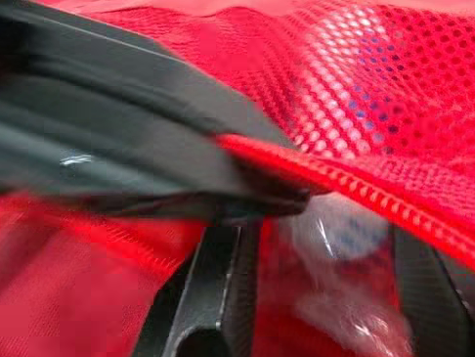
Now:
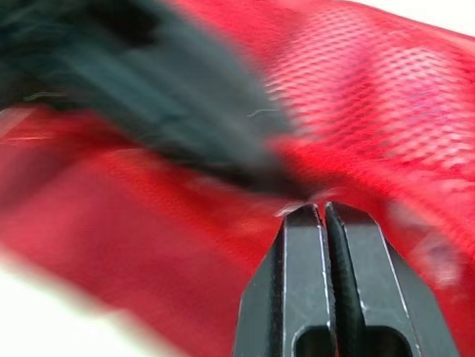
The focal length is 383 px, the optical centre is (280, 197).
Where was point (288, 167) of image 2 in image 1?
moved
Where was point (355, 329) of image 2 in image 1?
on the gripper
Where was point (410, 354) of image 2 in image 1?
on the gripper
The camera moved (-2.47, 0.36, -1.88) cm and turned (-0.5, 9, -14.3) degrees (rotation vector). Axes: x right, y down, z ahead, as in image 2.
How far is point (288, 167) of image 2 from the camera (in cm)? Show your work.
Match in image 1: it moved, so can't triangulate
Depth ~ 10.1 cm
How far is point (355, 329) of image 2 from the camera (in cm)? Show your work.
Match in image 1: it moves with the camera, so can't triangulate
Depth ~ 6.1 cm
